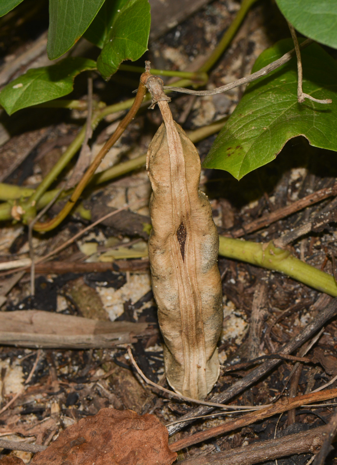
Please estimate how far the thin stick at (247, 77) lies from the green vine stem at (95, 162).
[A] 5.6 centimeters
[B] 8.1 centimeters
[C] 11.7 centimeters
B
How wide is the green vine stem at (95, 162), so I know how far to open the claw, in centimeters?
0.3 centimeters
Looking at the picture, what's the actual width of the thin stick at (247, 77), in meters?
0.002 meters
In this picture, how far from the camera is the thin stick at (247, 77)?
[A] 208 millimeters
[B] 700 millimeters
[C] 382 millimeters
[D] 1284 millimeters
A
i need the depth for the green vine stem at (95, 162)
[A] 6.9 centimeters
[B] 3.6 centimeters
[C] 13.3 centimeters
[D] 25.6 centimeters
D
